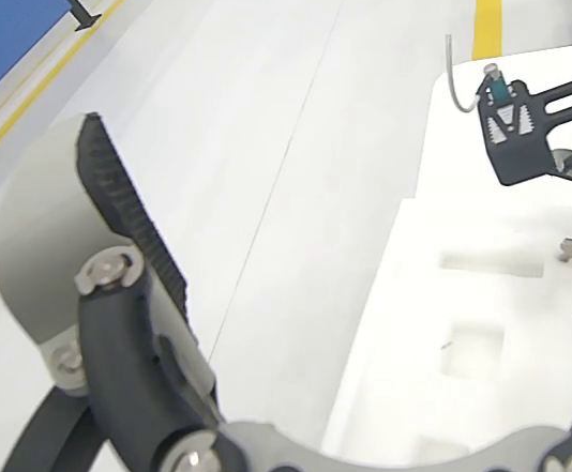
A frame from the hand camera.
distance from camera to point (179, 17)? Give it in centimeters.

about 282.5 centimeters

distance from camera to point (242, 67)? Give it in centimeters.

about 218.1 centimeters

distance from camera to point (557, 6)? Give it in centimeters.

about 152.7 centimeters

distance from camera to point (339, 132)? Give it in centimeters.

about 166.1 centimeters

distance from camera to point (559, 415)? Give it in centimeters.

about 36.6 centimeters

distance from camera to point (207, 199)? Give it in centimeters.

about 177.3 centimeters

